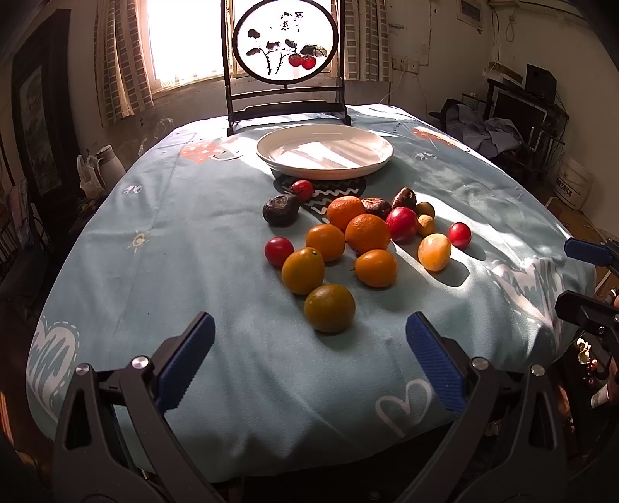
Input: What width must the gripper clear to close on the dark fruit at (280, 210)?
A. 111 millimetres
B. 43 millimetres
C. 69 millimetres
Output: B.
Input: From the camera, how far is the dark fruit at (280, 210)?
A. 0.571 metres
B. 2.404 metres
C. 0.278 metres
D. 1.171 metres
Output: C.
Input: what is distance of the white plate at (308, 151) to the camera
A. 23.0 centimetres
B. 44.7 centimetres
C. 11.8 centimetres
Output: B.
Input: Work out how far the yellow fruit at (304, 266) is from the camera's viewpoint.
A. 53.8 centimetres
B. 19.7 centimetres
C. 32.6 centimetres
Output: B.
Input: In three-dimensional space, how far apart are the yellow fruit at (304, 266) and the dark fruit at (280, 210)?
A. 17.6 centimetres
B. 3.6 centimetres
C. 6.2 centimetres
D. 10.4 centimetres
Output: D.
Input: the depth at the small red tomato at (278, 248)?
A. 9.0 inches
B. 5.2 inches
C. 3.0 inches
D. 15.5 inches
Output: A.
